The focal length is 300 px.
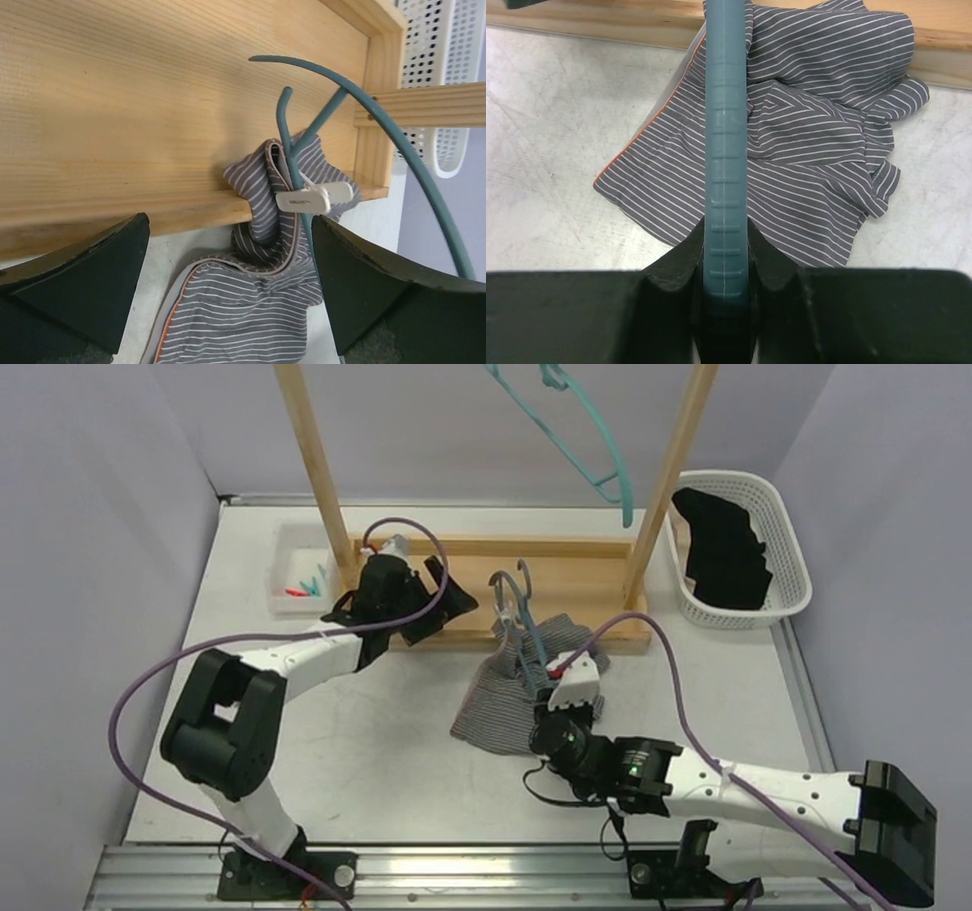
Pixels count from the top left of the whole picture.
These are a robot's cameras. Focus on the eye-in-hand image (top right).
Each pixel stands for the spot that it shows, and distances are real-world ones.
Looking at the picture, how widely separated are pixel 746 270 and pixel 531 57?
0.379 m

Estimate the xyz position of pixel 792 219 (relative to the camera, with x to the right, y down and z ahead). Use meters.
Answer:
(0.053, 0.032, 0.243)

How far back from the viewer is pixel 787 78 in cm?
27.1

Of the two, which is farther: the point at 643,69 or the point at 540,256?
the point at 643,69

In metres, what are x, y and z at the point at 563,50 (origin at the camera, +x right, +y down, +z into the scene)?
(-0.183, -0.146, 0.331)

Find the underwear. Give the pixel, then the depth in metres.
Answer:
(813, 144), 0.255 metres

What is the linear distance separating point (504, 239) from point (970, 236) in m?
0.418

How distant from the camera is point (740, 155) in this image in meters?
0.072

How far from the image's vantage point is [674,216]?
10.50 inches

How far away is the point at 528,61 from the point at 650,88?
6.04 inches

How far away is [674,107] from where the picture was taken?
0.292m

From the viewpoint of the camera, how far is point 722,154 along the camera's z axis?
71 mm

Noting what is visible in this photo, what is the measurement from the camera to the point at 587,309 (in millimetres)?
33

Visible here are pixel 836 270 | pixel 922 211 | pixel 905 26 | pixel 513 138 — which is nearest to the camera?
pixel 836 270

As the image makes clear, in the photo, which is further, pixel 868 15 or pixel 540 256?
pixel 540 256

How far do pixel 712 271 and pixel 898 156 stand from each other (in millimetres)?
247

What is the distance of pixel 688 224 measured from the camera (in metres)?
0.263

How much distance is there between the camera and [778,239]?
0.238 meters
